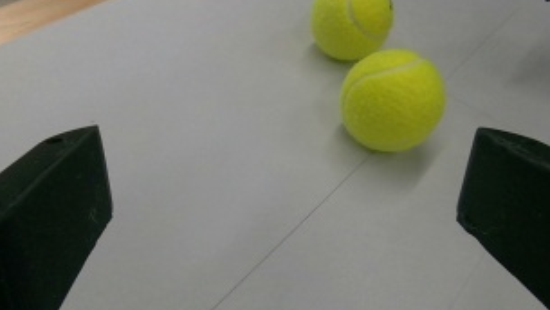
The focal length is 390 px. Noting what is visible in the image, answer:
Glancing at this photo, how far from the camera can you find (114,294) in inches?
7.73

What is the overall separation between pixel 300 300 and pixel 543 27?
0.386 metres

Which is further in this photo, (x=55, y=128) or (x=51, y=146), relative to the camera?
(x=55, y=128)

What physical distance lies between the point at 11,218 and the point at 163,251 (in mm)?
164

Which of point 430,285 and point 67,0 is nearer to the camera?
point 430,285

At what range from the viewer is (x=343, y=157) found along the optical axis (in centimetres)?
27.4

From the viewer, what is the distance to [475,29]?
40.0 cm

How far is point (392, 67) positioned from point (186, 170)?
0.470 feet

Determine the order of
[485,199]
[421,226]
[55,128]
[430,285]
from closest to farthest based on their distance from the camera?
[485,199], [430,285], [421,226], [55,128]

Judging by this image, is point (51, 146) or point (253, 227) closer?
point (51, 146)

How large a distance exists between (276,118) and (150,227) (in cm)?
12.4

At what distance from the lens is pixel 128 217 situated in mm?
228

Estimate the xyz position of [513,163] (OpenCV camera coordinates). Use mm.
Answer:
(47, 2, 79)

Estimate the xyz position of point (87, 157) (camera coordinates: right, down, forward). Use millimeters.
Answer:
(-41, 1, 83)

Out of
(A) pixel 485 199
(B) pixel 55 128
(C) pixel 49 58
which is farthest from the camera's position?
(C) pixel 49 58

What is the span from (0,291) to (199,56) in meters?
0.297

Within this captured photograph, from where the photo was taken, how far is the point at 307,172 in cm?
26.3

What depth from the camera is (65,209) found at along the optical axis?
0.243ft

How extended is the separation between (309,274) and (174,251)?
77 mm

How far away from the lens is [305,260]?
220mm

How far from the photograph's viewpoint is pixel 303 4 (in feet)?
1.336

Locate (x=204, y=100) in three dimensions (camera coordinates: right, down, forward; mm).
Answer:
(-54, -42, 302)

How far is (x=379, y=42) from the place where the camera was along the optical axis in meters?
0.322
